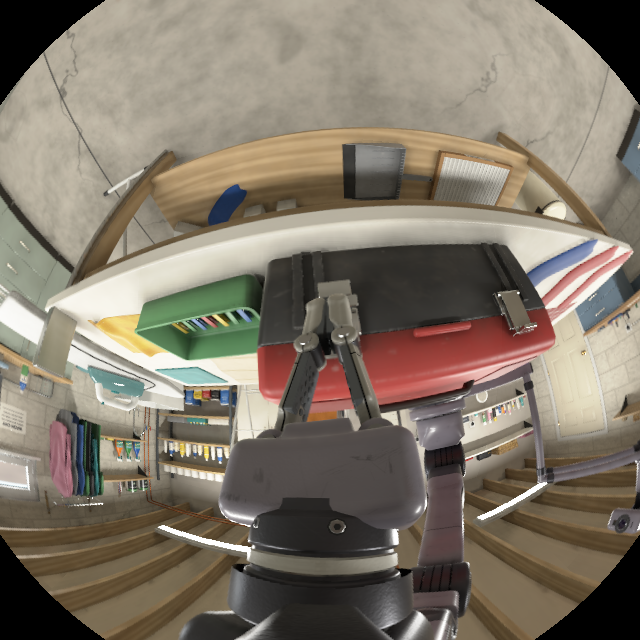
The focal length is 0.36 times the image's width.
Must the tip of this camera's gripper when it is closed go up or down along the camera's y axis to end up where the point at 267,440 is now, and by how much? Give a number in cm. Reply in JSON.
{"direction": "down", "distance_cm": 3.4}

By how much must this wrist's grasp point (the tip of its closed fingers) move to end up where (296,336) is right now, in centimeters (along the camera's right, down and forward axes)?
(-2.9, 1.6, 10.4)

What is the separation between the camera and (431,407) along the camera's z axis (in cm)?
43.9

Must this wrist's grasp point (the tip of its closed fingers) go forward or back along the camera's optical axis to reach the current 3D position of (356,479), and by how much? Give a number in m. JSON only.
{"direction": "back", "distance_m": 0.086}

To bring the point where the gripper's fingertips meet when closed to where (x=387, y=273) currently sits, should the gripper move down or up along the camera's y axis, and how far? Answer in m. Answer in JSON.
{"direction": "up", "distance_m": 0.056}

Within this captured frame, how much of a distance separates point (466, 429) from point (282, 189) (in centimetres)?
324.8

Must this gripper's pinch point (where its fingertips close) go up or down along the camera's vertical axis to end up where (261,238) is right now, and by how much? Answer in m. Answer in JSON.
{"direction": "up", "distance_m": 0.099}

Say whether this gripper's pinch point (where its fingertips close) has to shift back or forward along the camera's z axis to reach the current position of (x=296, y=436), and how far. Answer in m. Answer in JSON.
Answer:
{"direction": "back", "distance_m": 0.070}

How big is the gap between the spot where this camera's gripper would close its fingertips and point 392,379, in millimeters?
116

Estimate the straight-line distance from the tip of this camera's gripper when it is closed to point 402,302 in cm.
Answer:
14.2

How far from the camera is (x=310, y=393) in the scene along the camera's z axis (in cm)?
9.5

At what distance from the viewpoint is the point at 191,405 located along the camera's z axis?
2.864m

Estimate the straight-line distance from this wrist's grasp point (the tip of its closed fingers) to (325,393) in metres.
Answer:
0.107

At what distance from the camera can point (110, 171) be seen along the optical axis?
664 millimetres

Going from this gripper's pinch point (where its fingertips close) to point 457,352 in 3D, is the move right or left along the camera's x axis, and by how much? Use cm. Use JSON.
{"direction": "right", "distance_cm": 13.7}

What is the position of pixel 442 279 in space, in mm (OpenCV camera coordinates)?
(149, -49, 253)

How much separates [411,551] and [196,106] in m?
3.156

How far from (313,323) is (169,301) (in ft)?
1.042

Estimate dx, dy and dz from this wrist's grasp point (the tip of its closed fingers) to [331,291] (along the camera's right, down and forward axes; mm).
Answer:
(4, -23, 52)

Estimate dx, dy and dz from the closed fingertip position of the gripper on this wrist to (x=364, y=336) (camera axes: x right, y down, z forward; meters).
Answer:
(0.039, 0.015, 0.097)
